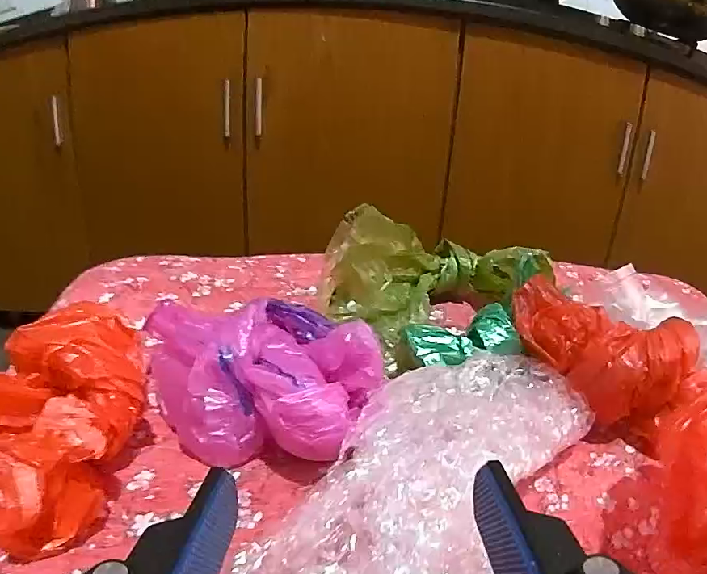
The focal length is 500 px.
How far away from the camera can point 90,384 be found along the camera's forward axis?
17.6 centimetres

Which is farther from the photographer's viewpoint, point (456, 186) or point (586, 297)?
point (456, 186)

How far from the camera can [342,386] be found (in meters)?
0.19

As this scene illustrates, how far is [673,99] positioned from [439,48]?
49.1cm

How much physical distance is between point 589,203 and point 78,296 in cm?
92.9

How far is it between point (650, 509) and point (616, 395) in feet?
0.19

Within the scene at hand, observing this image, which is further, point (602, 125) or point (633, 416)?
point (602, 125)

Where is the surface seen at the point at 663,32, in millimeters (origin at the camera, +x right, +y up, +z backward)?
(775, 678, -969)

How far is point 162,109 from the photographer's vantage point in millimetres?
864

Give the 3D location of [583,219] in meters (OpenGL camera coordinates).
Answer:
(0.471, 0.150, -0.945)

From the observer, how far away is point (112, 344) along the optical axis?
0.644 ft

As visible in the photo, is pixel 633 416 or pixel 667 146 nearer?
pixel 633 416

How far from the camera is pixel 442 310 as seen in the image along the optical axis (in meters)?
0.33

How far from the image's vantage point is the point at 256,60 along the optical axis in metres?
0.82

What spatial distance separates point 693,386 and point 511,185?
30.47 inches

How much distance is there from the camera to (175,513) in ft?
0.58

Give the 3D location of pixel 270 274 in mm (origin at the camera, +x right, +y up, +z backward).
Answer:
(-59, 9, -351)

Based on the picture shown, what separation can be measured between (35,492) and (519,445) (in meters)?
0.18

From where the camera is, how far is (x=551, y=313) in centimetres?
23.4

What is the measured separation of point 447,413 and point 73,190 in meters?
1.02

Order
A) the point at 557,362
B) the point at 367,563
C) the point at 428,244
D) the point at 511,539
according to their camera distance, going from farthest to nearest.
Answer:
the point at 428,244, the point at 557,362, the point at 367,563, the point at 511,539

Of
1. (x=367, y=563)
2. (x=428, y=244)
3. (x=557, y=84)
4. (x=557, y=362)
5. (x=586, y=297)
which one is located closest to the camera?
(x=367, y=563)

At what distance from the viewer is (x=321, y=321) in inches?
8.62
